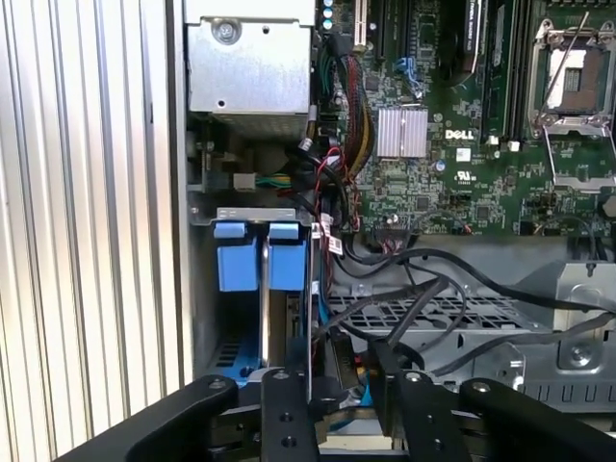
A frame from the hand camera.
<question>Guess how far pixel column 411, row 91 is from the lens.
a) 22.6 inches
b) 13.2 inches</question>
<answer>b</answer>
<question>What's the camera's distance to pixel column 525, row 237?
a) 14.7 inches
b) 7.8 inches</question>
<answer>a</answer>
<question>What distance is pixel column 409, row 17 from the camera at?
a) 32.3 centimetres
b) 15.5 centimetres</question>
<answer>a</answer>
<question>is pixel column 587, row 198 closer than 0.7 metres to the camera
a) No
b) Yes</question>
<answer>b</answer>
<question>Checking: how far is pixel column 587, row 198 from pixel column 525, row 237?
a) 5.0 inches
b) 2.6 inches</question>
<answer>b</answer>
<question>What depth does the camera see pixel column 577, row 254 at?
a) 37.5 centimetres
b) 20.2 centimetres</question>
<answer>a</answer>
